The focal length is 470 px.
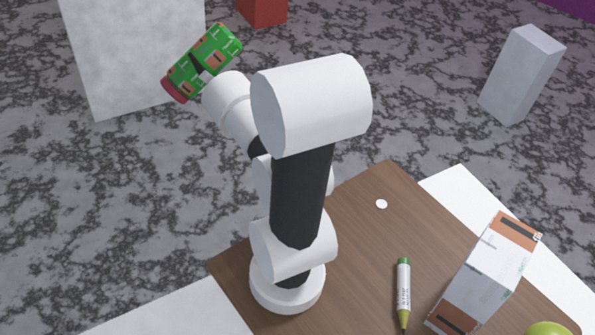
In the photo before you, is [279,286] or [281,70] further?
[279,286]

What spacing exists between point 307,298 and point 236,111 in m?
0.28

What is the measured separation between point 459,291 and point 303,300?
19.9 centimetres

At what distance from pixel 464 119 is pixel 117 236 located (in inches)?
57.78

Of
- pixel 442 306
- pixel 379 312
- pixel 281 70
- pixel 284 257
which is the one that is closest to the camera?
pixel 281 70

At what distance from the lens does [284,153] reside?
41.9 cm

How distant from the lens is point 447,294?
0.59 m

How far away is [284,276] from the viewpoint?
1.905 ft

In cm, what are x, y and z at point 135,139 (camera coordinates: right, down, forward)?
(-61.2, -10.4, 179.6)

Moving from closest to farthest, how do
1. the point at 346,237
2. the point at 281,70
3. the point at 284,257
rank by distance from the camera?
the point at 281,70 < the point at 284,257 < the point at 346,237

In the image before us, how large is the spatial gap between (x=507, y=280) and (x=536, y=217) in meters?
1.36

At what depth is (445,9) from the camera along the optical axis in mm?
2678

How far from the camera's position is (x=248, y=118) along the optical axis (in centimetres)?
68.0

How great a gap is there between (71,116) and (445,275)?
5.309 ft

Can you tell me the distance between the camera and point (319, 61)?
43.3cm

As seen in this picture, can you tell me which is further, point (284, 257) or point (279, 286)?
point (279, 286)

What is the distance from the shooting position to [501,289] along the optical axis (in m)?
0.53

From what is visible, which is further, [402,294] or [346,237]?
[346,237]

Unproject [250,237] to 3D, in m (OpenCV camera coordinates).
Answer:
(-0.061, 0.092, 0.622)

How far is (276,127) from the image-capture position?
416 millimetres

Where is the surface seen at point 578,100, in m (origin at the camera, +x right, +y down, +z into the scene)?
(1.318, -0.317, 2.228)

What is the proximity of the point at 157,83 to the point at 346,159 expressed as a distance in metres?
0.80

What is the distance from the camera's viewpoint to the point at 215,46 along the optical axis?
2.470 ft
